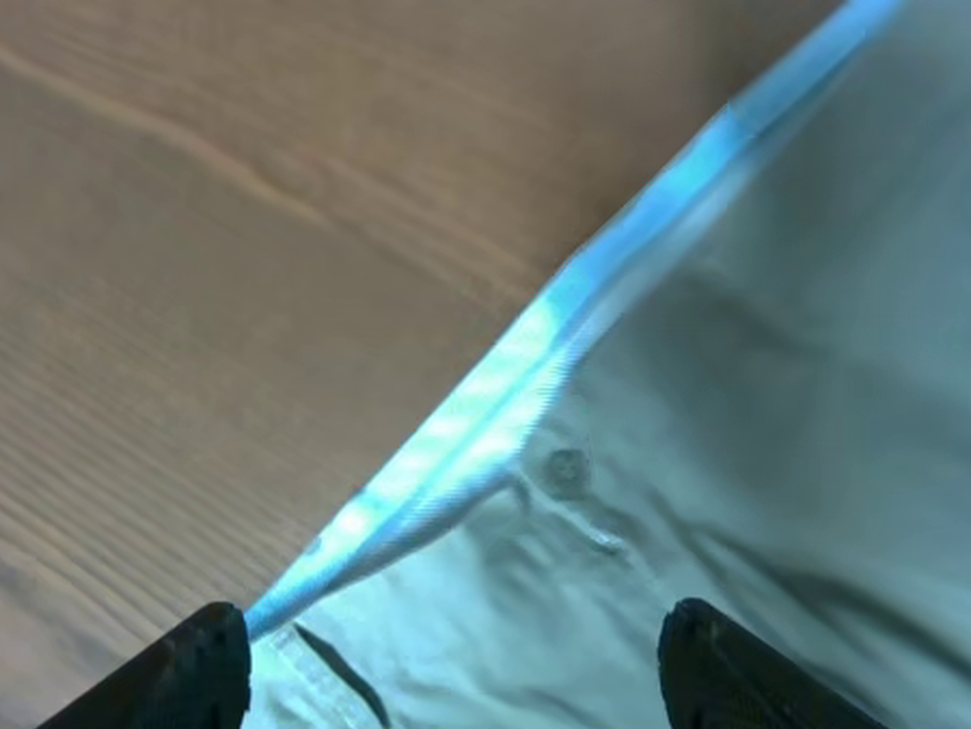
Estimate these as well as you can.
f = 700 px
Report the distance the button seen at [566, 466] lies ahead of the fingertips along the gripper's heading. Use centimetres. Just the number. 15.1
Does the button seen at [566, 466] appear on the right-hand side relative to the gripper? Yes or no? yes
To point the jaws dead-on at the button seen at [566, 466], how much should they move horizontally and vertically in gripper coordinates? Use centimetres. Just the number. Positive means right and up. [4.1, -6.8]
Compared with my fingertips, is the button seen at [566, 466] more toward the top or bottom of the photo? top
